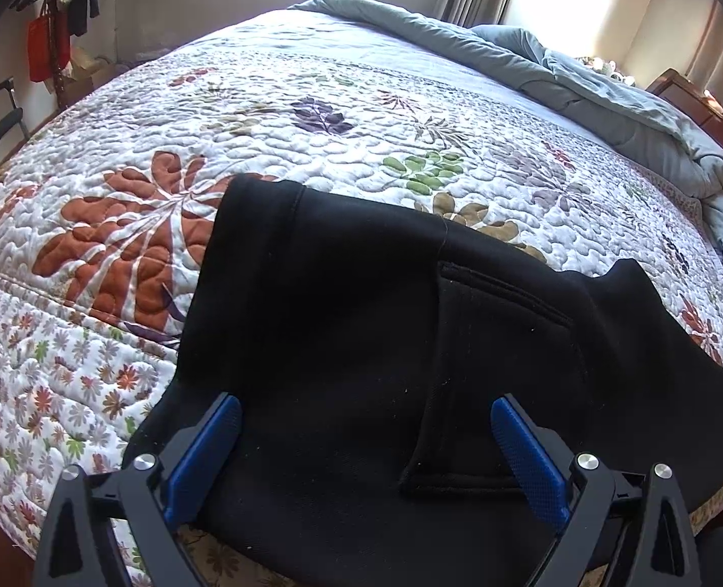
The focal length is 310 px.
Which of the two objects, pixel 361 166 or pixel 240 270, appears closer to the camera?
pixel 240 270

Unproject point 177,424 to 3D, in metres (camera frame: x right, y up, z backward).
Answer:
(-0.072, -0.050, -0.098)

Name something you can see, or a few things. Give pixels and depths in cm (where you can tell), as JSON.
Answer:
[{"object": "quilted floral bedspread", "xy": [315, 115], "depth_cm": 28.6}, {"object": "red bag", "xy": [45, 49]}, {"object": "grey-blue duvet", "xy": [594, 94]}, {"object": "back pocket", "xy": [493, 369], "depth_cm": 11.8}]

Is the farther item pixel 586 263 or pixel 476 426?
pixel 586 263

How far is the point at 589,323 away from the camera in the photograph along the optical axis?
0.15 metres

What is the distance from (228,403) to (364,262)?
0.249 ft

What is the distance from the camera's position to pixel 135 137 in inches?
8.58

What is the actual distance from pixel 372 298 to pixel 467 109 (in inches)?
18.52

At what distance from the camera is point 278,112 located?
275mm

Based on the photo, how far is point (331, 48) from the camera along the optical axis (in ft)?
1.97

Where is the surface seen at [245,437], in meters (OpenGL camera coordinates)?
(-0.043, -0.053, -0.100)

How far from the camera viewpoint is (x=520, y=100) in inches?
24.50

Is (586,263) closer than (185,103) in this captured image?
Yes

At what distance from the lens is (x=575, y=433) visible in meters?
0.12

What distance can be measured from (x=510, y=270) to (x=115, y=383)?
0.21 metres

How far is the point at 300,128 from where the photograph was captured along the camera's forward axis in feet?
0.85

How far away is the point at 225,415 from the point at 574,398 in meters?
0.16

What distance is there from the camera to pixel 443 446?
10.0 cm
